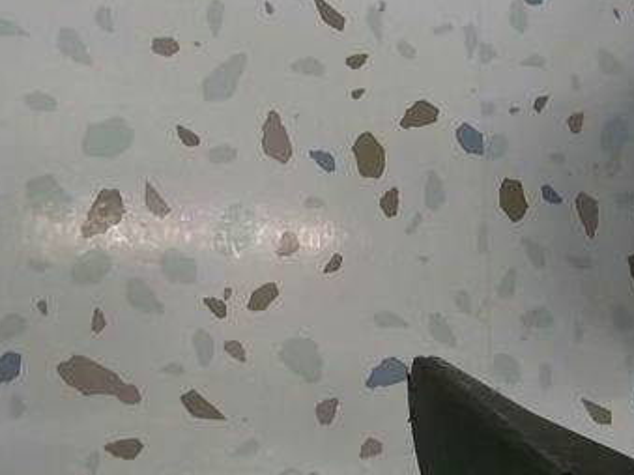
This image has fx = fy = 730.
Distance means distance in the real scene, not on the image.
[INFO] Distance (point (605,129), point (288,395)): 7.7 inches
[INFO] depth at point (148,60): 10.7 inches
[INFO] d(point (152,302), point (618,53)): 9.9 inches
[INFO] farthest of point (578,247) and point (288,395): point (578,247)
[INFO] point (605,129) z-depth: 14.0 inches
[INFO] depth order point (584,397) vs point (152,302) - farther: point (584,397)
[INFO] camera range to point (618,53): 14.3 inches
